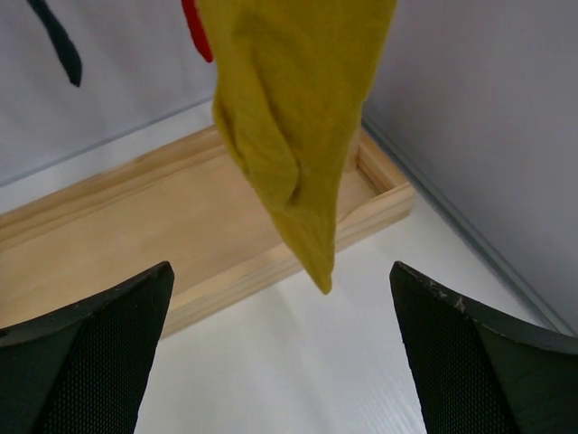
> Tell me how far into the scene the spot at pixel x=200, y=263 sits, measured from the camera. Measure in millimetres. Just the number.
432
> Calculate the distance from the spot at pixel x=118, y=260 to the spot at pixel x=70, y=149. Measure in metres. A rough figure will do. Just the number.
0.26
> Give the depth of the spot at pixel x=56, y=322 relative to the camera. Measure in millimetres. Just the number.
84
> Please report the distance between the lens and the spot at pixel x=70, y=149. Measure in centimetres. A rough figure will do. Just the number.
59
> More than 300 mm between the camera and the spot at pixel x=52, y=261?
Yep.
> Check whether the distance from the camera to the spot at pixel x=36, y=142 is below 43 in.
Yep.
